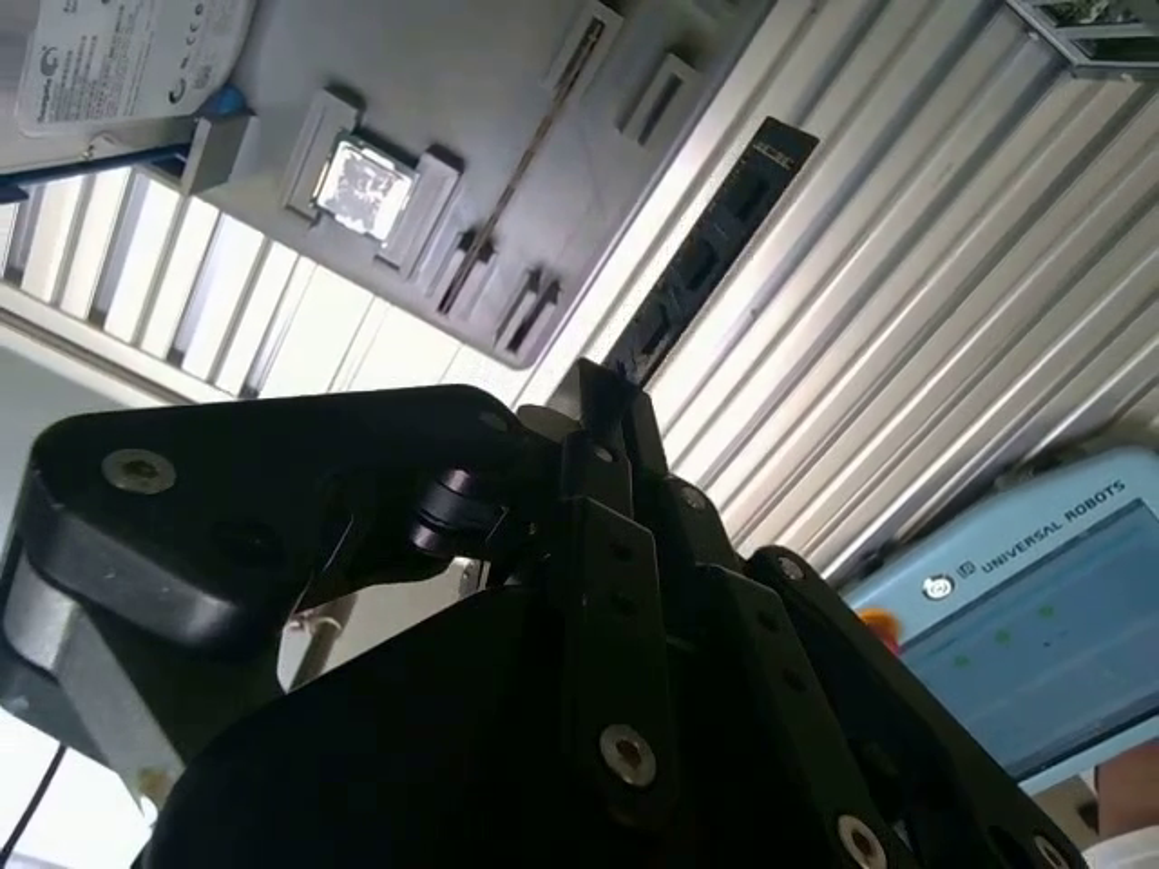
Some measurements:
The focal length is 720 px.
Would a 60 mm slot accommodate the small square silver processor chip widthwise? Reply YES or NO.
YES
